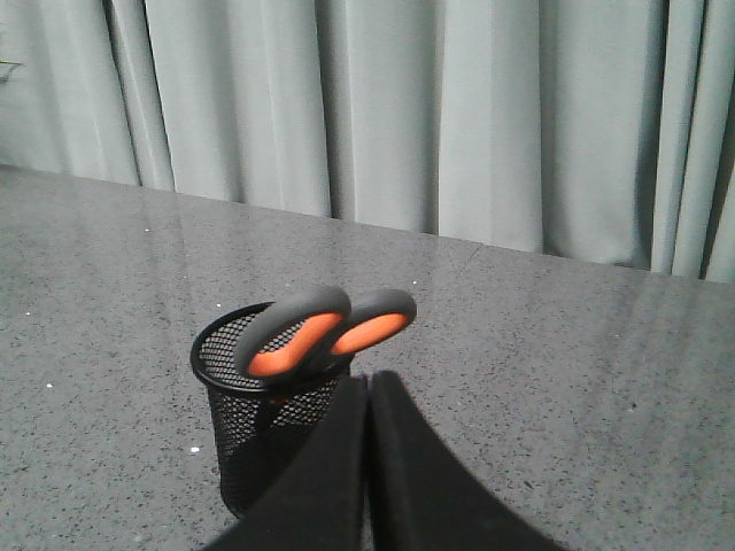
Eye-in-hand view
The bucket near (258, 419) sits 27.8 centimetres from the camera.
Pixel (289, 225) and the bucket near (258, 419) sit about 48.0 centimetres from each other.
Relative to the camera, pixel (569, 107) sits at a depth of 63.9 centimetres.
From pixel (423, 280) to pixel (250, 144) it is 37.4 centimetres.
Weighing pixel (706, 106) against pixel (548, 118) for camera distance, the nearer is pixel (706, 106).
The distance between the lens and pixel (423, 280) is 59.2 centimetres.
